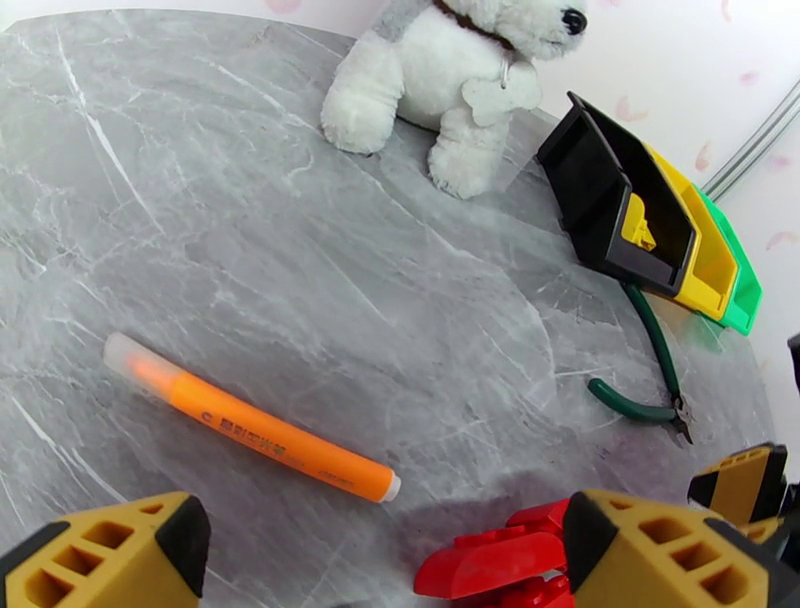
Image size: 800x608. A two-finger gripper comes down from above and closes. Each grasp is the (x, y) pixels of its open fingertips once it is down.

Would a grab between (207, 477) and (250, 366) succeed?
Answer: Yes

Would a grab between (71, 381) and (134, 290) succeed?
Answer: No

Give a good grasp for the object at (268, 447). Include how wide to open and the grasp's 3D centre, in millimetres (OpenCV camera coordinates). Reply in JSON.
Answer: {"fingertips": [[223, 466], [260, 388]], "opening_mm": 37, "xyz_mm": [-59, 45, 157]}

